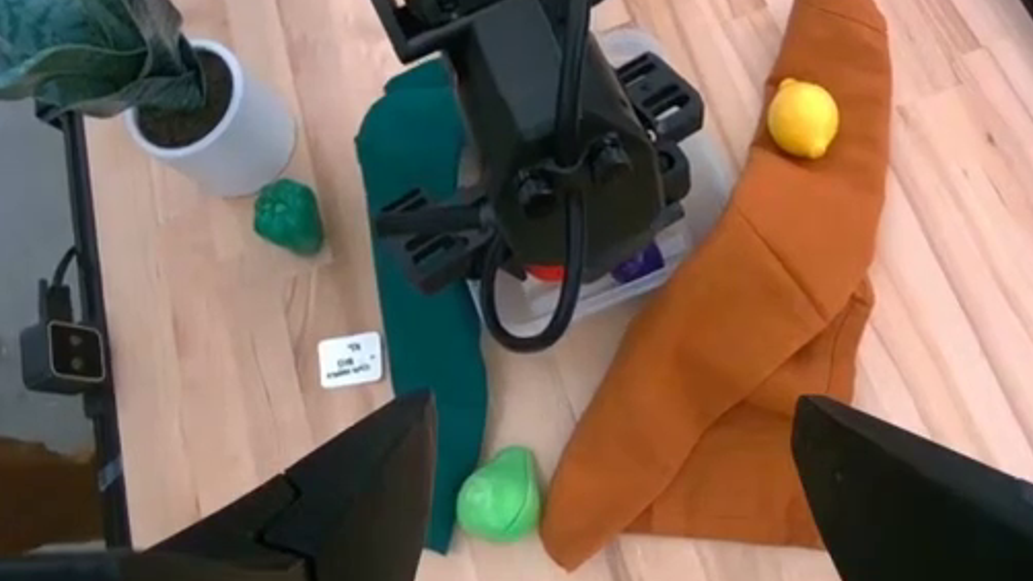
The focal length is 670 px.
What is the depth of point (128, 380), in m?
0.513
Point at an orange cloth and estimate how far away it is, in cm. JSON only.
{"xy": [741, 340], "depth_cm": 38.9}
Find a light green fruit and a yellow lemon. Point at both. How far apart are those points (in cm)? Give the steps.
Light green fruit: pixel (499, 505), depth ≈ 40.0 cm
Yellow lemon: pixel (805, 110), depth ≈ 43.3 cm
Difference in the image plane ≈ 31.7 cm
Depth difference = 43.3 − 40.0 = 3.3 cm
Total distance = √(difference in the image plane² + depth difference²) = √(31.7² + 3.3²) = 31.9 cm
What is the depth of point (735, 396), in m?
0.396
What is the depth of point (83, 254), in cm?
54.6
